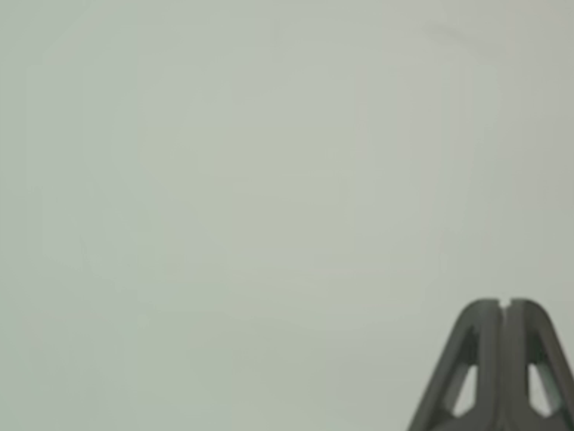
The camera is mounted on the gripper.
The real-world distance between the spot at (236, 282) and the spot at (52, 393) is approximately 21.3 cm.
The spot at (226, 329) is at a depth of 66.6 cm.
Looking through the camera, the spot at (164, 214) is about 63.4 cm away.
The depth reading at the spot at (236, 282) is 64.5 cm.
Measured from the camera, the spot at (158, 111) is 60.1 cm away.
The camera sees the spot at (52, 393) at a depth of 72.7 cm.
